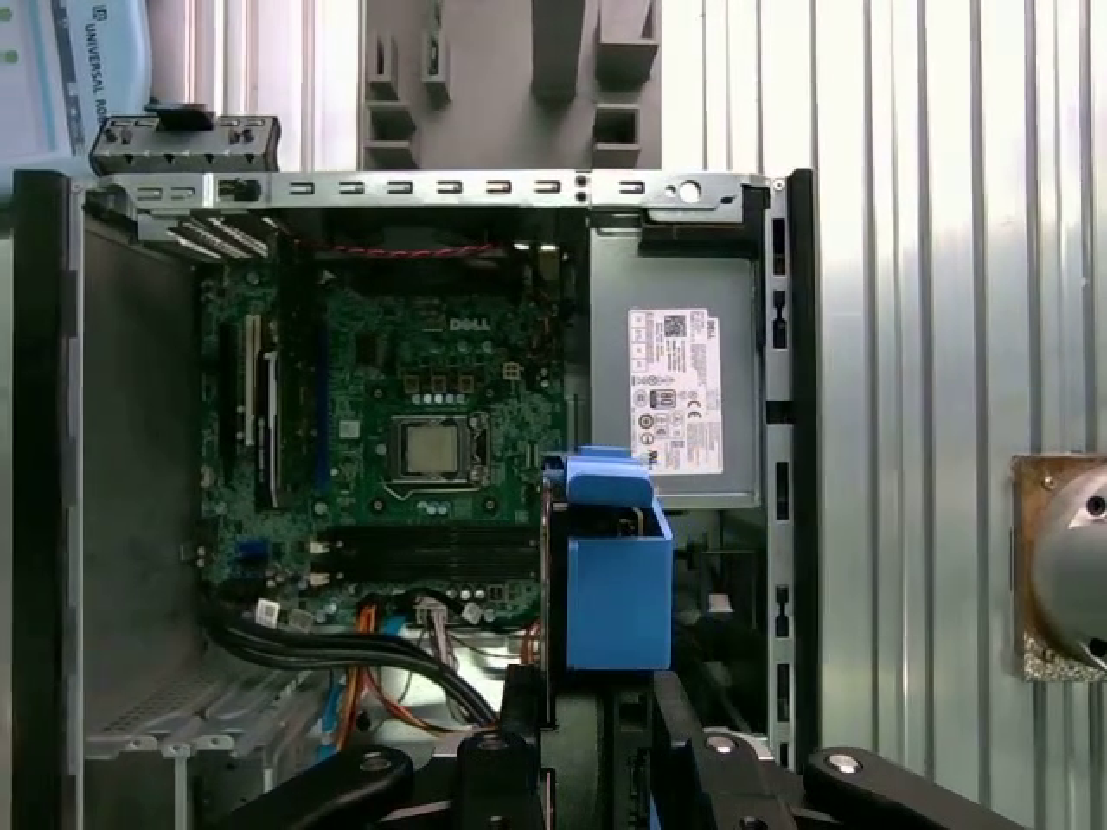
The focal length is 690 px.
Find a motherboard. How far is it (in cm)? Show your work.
Location: (386, 407)
Edges: (202, 441), (563, 445)
Size in pixels = √((563 − 202)² + (445 − 441)²) = 361 px
Real size ≈ 24.2 cm
Depth = focal length × real size ÷ size in pixels = 690 × 24.2 ÷ 361 = 46.3 cm
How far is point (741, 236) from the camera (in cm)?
31.3
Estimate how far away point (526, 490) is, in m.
0.46
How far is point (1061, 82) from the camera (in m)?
0.49
